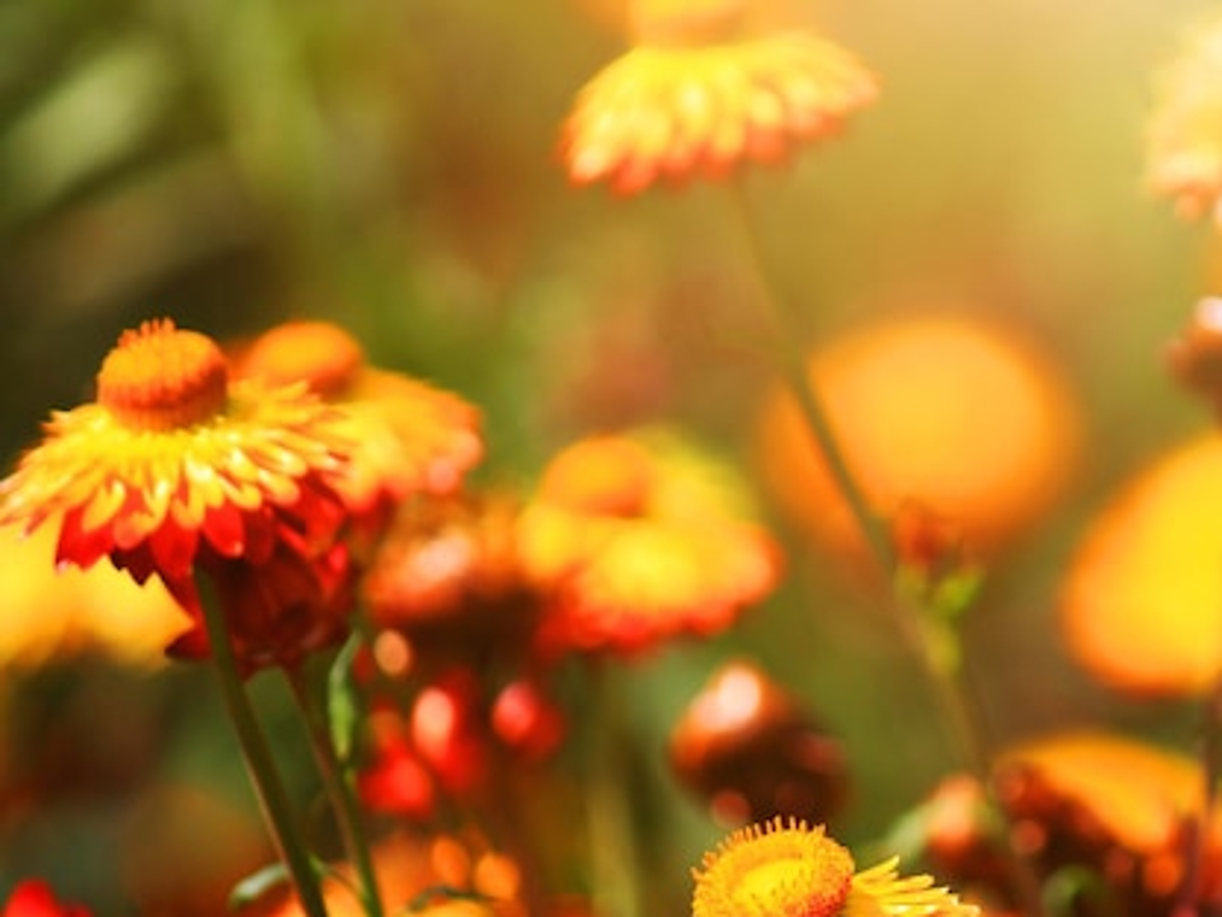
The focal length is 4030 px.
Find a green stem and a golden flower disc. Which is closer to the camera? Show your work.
Green stem: pixel (371, 915), depth ≈ 52.1 cm
Golden flower disc: pixel (771, 886), depth ≈ 45.4 cm
Comparison: 45.4 < 52.1
Answer: golden flower disc
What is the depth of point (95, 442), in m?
0.50
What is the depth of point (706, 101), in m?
0.58
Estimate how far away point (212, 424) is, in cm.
50.8
